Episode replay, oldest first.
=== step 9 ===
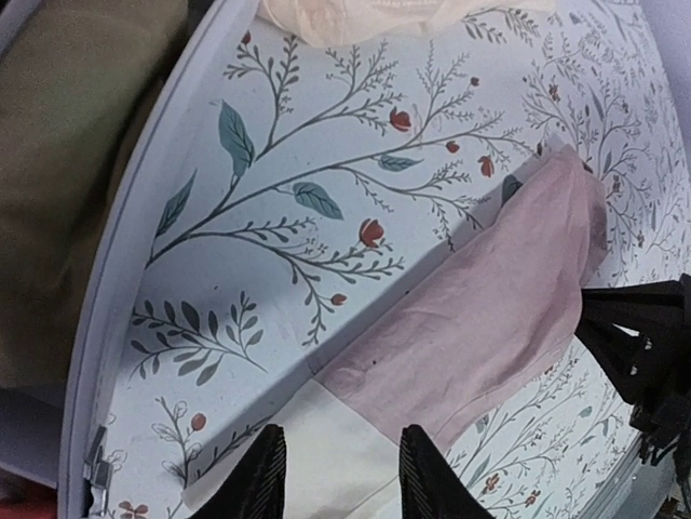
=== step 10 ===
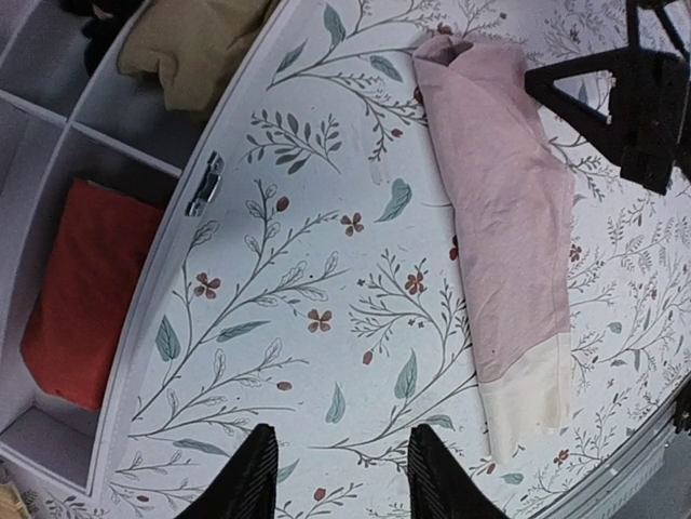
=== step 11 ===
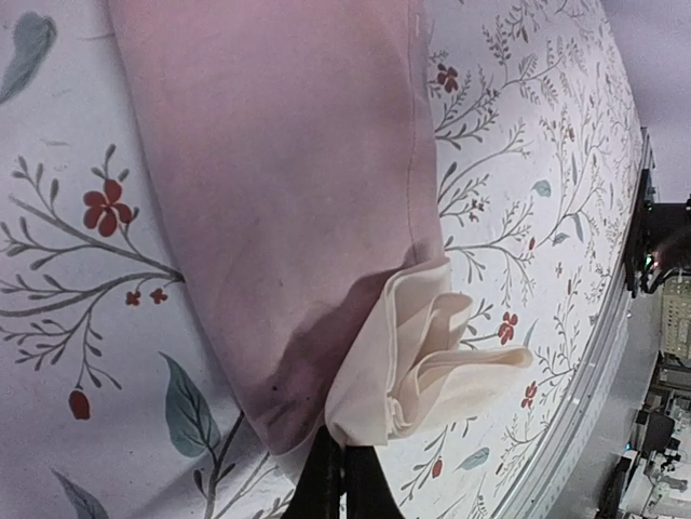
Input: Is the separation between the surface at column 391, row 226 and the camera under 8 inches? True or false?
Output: True.
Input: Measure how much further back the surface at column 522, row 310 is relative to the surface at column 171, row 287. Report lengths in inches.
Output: About 3.7 inches.
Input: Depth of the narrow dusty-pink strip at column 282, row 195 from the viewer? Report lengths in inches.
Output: About 3.7 inches.
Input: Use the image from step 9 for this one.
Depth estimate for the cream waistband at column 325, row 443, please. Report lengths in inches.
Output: About 5.6 inches.
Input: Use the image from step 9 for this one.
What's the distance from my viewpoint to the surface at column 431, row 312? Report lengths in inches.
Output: About 6.1 inches.
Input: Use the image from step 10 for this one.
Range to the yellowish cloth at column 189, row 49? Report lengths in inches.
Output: About 4.8 inches.
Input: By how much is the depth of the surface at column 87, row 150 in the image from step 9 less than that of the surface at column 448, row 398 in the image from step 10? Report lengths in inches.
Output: 5.8 inches.
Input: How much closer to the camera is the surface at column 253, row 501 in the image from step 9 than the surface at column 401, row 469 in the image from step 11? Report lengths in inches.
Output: 3.0 inches.
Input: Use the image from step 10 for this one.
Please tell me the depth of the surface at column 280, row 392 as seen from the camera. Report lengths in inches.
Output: About 7.6 inches.
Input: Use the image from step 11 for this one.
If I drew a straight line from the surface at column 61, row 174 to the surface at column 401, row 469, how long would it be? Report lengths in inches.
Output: About 6.2 inches.
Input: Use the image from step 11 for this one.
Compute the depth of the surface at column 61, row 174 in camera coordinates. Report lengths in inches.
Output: About 2.7 inches.
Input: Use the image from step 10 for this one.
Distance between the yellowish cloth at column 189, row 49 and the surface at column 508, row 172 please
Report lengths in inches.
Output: About 7.3 inches.
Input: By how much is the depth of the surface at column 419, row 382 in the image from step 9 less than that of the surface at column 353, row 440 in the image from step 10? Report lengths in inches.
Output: 2.0 inches.
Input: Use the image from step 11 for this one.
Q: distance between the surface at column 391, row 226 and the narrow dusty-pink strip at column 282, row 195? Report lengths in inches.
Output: About 1.5 inches.
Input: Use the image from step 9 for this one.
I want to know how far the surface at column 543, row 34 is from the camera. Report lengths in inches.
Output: About 8.0 inches.
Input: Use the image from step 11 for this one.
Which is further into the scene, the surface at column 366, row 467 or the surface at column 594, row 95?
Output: The surface at column 594, row 95.
